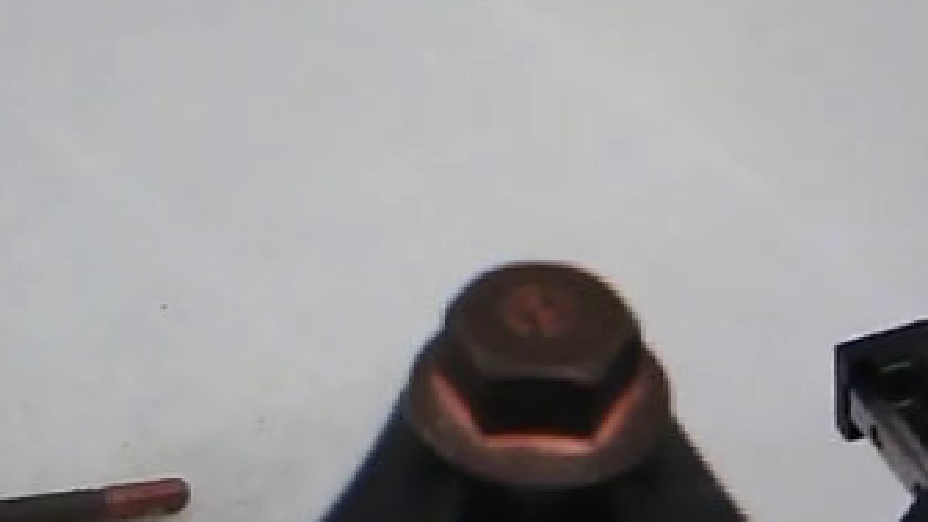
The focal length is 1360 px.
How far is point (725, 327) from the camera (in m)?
0.651
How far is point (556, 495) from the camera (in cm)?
9.5
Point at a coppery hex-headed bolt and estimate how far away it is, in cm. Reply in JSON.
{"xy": [534, 388], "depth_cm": 9.4}
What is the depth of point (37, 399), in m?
0.429
